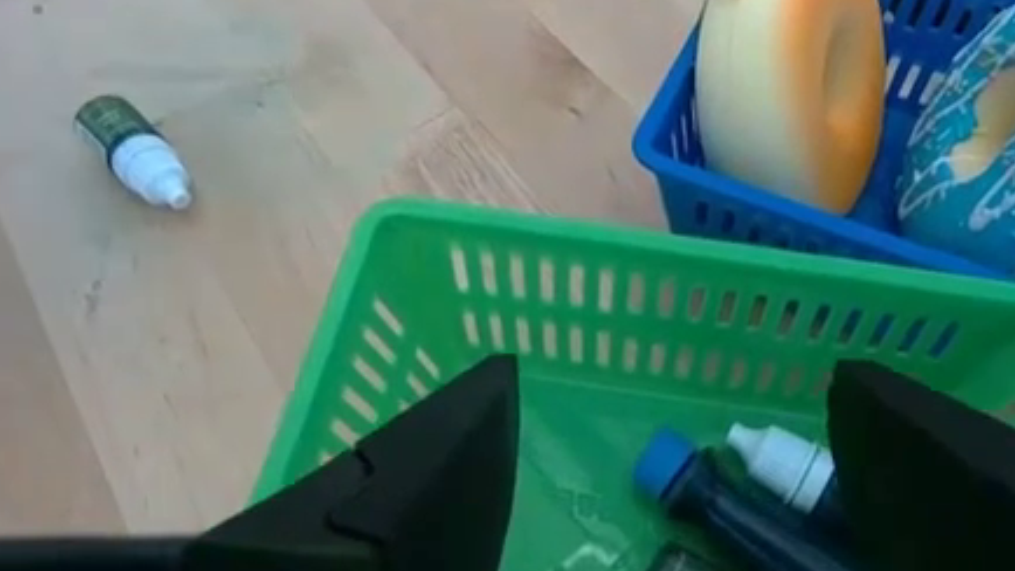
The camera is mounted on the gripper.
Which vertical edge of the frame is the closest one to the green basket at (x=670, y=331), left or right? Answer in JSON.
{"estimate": "right"}
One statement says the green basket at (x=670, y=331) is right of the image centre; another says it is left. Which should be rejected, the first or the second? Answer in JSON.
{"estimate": "the second"}
